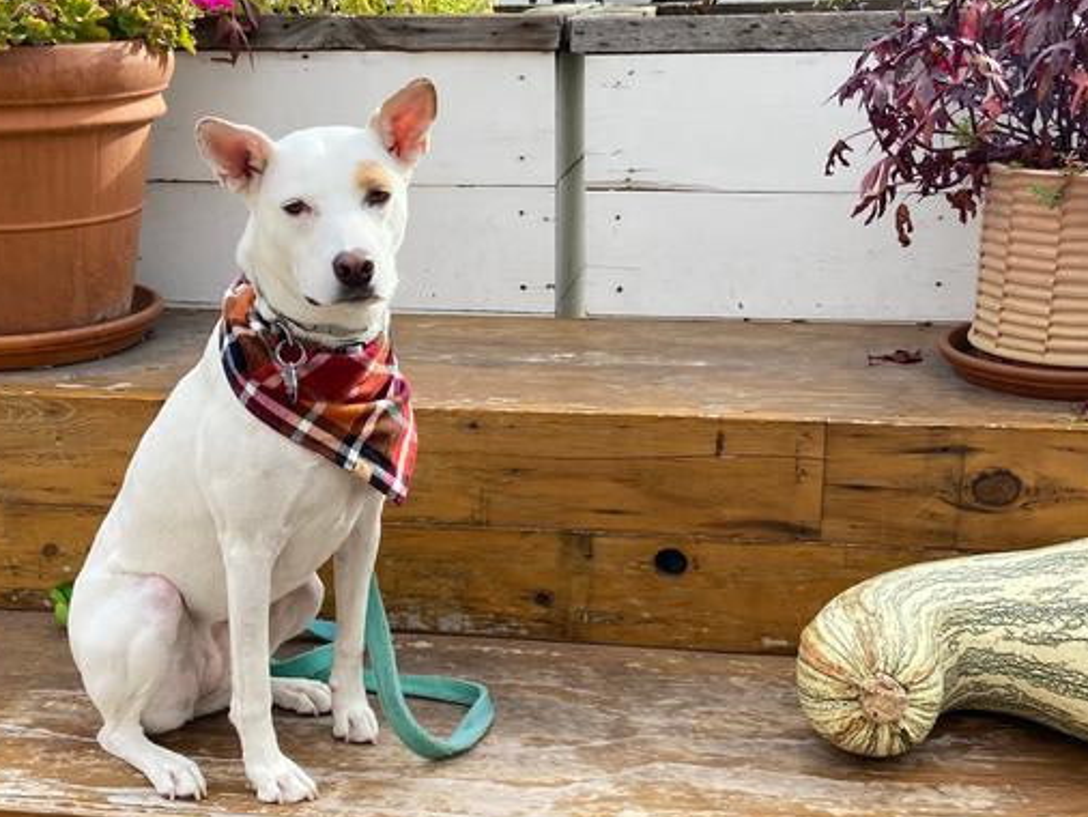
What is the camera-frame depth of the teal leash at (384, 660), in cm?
210.1
